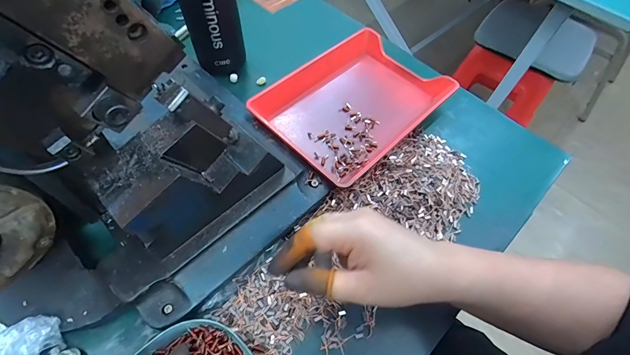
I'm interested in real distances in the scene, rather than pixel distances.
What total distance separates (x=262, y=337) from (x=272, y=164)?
0.539 feet

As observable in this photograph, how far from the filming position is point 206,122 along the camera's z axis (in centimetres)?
26.7

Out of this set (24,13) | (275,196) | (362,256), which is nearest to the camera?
(24,13)

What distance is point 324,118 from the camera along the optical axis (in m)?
0.438

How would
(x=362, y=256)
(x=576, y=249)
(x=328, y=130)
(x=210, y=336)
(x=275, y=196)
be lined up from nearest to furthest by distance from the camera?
1. (x=362, y=256)
2. (x=210, y=336)
3. (x=275, y=196)
4. (x=328, y=130)
5. (x=576, y=249)

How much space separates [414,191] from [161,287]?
0.284 meters

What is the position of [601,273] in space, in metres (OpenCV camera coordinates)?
(0.255, 0.085, 0.283)

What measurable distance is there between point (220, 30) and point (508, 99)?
4.626 ft

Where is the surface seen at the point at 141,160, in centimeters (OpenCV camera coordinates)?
(-13.5, -1.3, 24.7)

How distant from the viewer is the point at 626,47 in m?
1.119

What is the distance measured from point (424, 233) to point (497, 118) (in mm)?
218

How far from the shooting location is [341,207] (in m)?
0.362

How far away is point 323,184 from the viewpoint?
0.364 metres

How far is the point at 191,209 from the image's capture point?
28.1 centimetres

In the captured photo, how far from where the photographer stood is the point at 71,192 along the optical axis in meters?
0.263

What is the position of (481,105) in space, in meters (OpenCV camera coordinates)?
(0.242, -0.105, 0.461)

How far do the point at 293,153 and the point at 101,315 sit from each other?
244 millimetres

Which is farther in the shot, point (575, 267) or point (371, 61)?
point (371, 61)

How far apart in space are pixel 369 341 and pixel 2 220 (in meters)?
0.309

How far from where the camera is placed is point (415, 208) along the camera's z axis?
0.365m

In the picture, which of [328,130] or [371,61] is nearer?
[328,130]

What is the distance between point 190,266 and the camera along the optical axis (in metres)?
0.300

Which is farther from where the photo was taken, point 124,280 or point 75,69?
point 124,280
